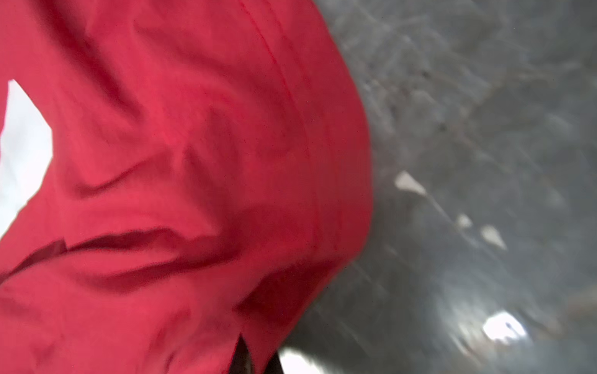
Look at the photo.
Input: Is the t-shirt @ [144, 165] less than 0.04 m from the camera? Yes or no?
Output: no
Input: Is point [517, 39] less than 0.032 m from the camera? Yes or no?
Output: no
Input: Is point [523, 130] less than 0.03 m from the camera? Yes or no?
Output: no
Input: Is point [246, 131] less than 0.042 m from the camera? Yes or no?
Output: no
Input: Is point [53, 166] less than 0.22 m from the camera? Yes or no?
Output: yes
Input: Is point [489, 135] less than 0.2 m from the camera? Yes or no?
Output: yes
